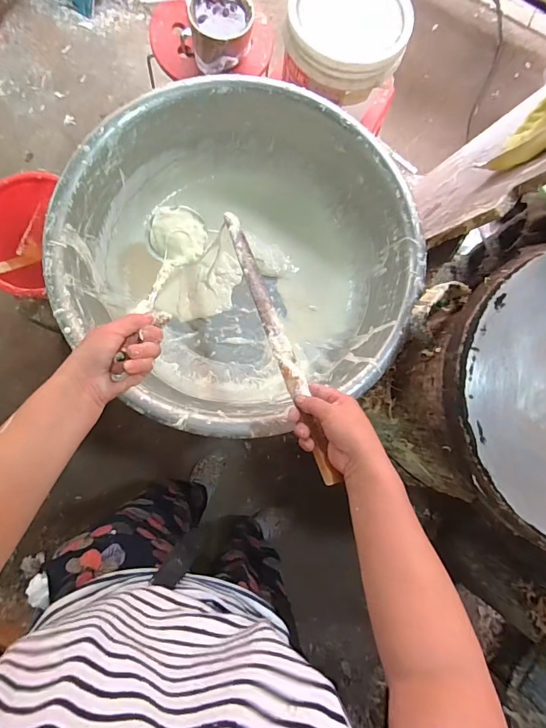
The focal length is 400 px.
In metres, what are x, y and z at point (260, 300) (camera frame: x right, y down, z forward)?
(-0.019, -0.089, 0.553)

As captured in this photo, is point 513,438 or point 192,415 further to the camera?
point 192,415

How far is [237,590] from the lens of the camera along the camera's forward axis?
0.506m

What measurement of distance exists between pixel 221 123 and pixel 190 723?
804mm

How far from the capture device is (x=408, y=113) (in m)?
1.558

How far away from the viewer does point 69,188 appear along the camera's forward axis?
23.54 inches

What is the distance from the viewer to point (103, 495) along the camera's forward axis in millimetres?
1216

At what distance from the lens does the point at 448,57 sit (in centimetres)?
157.8

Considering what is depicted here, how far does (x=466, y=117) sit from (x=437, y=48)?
0.291m

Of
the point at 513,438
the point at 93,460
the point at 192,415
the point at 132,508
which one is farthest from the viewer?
the point at 93,460

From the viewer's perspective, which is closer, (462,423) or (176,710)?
(176,710)

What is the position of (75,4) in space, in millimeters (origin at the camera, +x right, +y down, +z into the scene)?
(-722, -1312, 1393)

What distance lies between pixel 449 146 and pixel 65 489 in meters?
1.843

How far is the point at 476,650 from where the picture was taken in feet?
1.148

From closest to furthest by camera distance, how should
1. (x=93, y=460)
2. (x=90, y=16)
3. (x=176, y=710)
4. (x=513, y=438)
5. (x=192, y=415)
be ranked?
1. (x=176, y=710)
2. (x=513, y=438)
3. (x=192, y=415)
4. (x=93, y=460)
5. (x=90, y=16)

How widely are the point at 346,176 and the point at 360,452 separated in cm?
56.4

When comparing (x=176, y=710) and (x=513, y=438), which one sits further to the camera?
(x=513, y=438)

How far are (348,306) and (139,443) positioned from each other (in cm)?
80.0

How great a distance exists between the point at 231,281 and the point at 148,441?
0.668m

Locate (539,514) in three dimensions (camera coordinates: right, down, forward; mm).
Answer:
(303, 171, 478)

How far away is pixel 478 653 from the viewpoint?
34.9 centimetres

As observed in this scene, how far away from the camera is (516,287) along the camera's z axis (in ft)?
1.653

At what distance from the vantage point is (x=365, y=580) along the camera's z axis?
1.350ft
